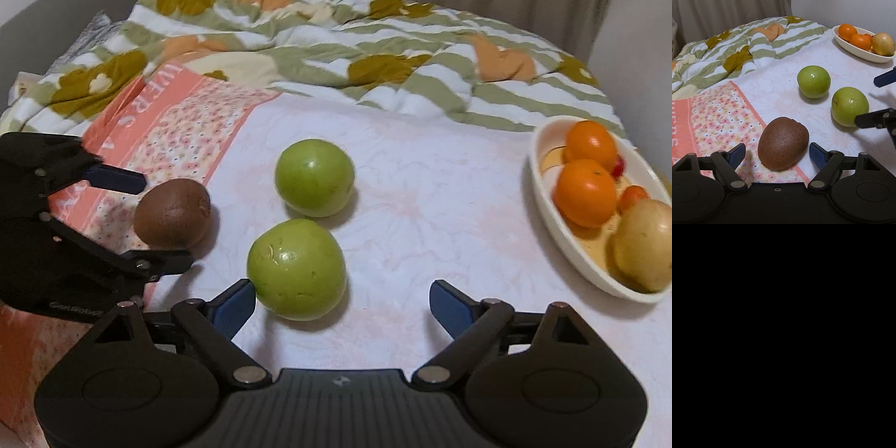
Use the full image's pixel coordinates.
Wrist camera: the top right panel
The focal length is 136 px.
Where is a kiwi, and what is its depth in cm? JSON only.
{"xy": [783, 142], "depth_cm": 14.0}
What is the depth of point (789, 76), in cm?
25.0
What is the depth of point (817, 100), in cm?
21.2
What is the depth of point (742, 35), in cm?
81.4
